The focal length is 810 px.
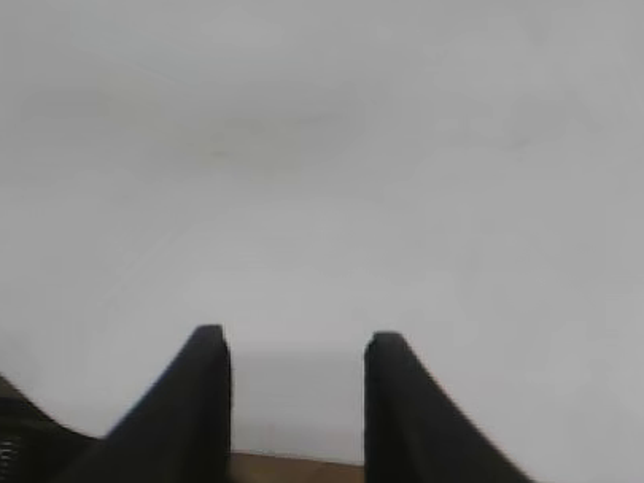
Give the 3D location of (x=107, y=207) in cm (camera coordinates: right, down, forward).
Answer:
(-8.0, -1.3, 30.4)

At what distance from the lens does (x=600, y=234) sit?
1.012 ft

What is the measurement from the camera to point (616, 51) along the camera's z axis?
1.054ft

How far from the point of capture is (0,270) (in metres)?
0.299

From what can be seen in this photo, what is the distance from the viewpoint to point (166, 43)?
31.7 cm

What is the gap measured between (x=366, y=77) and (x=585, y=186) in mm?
93

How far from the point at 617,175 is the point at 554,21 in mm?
66

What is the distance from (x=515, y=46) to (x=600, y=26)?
35mm

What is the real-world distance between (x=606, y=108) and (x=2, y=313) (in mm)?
240

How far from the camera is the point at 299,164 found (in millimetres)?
309

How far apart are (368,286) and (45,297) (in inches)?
4.64

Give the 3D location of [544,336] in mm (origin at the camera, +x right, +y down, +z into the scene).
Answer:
(81, 34, 302)

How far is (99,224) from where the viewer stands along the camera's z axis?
303 millimetres

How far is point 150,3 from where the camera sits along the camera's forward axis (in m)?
0.320

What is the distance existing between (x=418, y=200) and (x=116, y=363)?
125 millimetres

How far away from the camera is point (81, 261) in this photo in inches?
11.84

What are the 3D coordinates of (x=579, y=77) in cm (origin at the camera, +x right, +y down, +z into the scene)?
(10.1, -6.5, 31.9)

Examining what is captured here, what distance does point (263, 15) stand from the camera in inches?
12.61
